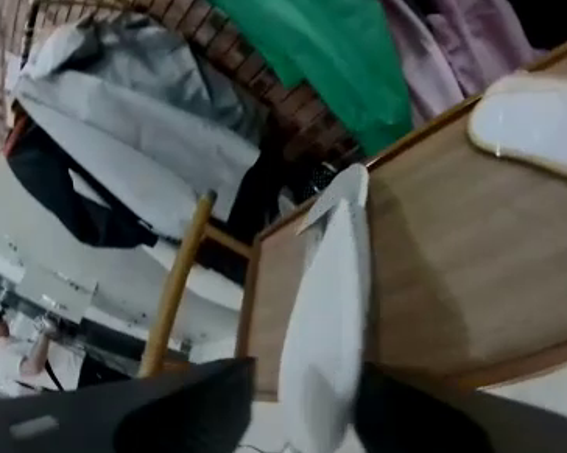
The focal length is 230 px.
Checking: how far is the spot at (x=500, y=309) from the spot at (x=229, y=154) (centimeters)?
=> 58.2 cm
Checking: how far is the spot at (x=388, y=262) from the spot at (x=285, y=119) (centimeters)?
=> 72.6 cm
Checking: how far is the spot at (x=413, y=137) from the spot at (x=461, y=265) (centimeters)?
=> 17.6 cm
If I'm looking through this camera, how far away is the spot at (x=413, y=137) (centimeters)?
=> 26.4 cm
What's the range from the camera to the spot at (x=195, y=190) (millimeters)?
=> 582 mm
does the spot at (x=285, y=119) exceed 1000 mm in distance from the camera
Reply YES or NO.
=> NO
